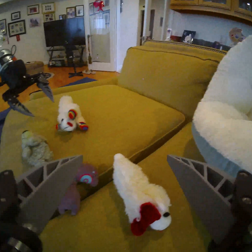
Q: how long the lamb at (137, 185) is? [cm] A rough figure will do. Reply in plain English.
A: From one end to the other, the lamb at (137, 185) is roughly 13 cm.
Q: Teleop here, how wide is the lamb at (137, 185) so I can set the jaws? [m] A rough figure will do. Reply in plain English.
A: A grasp on the lamb at (137, 185) requires a jaw opening of about 0.07 m.
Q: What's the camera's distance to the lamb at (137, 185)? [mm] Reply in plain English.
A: The range from the camera to the lamb at (137, 185) is 212 mm.
